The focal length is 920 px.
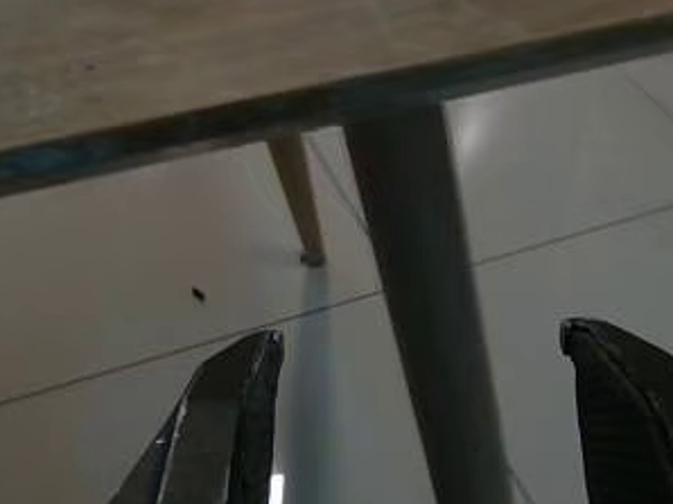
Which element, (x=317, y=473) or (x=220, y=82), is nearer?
(x=220, y=82)

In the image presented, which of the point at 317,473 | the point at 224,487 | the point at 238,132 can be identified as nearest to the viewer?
the point at 224,487

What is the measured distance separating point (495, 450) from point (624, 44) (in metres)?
0.29

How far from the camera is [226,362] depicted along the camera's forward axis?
0.359 feet

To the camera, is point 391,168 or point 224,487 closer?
point 224,487

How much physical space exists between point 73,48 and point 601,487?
0.21 meters

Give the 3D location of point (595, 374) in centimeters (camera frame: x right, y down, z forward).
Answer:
(3.0, 1.4, 10.7)

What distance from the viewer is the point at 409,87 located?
25.4cm

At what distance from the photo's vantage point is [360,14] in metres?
0.27

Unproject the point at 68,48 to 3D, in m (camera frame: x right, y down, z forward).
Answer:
(-0.076, -0.058, 0.265)

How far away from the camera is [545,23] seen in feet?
0.87

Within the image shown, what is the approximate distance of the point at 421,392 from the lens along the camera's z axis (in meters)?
0.47

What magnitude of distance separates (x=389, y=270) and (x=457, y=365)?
0.07 m

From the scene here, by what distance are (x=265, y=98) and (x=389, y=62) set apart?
0.120 feet

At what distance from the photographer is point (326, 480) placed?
3.230 ft

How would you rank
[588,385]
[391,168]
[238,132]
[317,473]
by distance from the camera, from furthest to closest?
1. [317,473]
2. [391,168]
3. [238,132]
4. [588,385]

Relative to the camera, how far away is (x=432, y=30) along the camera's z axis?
26.5 centimetres

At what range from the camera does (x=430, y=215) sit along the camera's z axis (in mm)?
404

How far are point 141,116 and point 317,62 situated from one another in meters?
0.05

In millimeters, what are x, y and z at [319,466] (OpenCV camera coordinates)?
(-18, 228, 997)

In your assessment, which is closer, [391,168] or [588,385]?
[588,385]

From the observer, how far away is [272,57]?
256 millimetres
